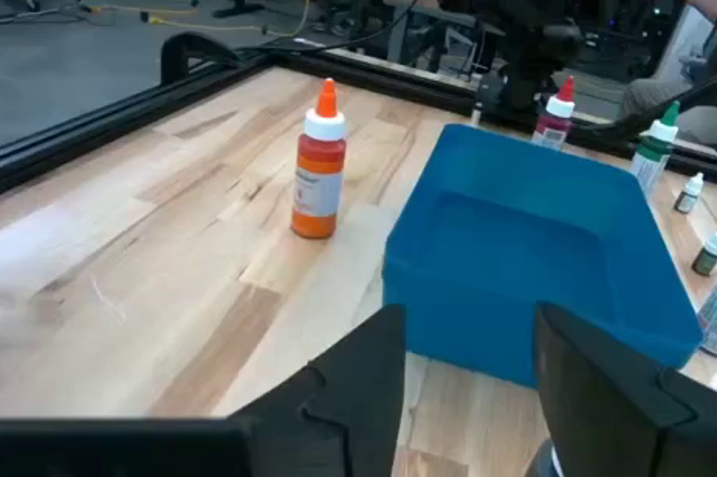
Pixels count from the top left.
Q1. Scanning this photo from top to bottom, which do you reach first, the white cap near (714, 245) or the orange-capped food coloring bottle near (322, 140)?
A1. the orange-capped food coloring bottle

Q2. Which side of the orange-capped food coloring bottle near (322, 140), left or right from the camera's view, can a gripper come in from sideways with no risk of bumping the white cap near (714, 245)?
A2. left

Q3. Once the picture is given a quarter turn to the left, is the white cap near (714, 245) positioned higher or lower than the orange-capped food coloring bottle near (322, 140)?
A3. higher

